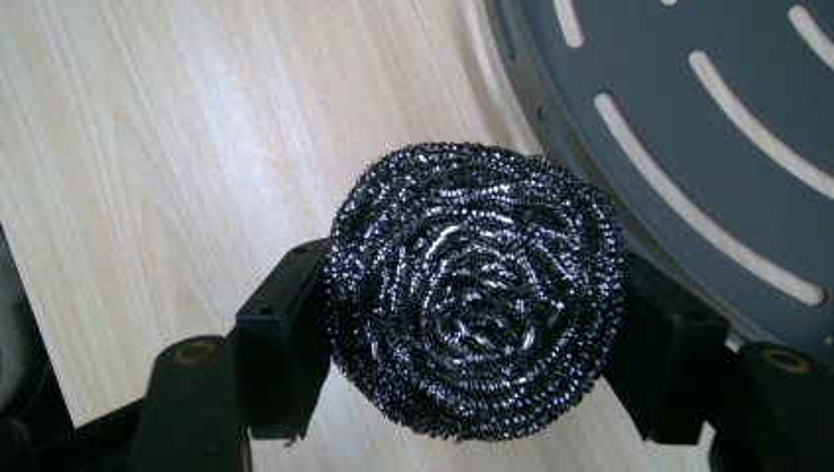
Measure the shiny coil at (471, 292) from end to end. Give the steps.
Physical size ≈ 5.2 cm
Opposite edges: (327, 292), (622, 292)
Size in the image = 622 - 327 = 295 px
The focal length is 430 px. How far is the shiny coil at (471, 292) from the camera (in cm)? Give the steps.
Distance from the camera = focal length × physical size / size in the image = 430 × 5.2 / 295 = 7.6 cm
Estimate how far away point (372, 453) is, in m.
0.182
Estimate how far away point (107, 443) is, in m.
0.062
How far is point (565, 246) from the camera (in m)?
0.071
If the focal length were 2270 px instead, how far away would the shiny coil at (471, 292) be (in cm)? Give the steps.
Distance from the camera = focal length × physical size / size in the image = 2270 × 5.2 / 295 = 40.0 cm
